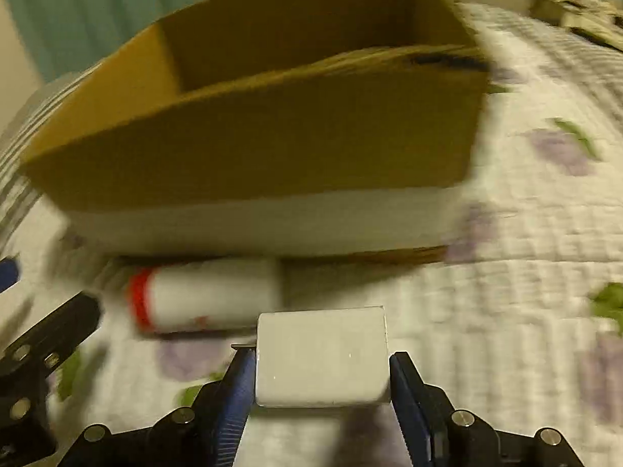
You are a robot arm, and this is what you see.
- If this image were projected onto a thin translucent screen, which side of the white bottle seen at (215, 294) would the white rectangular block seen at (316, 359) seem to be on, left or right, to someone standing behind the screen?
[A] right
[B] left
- B
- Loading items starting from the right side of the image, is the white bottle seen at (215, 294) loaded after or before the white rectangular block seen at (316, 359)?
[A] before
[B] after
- B
